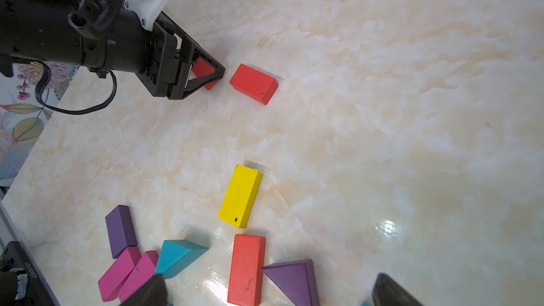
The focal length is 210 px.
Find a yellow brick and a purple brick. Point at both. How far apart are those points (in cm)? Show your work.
Yellow brick: at (241, 193), depth ≈ 23.0 cm
Purple brick: at (121, 231), depth ≈ 28.4 cm
Gap in the image plane ≈ 17.6 cm
Depth gap = 28.4 − 23.0 = 5.4 cm
Total distance = √(gap in the image plane² + depth gap²) = √(17.6² + 5.4²) = 18.4 cm
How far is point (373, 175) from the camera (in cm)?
20.1
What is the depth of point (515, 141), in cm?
17.0
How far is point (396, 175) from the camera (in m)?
0.194
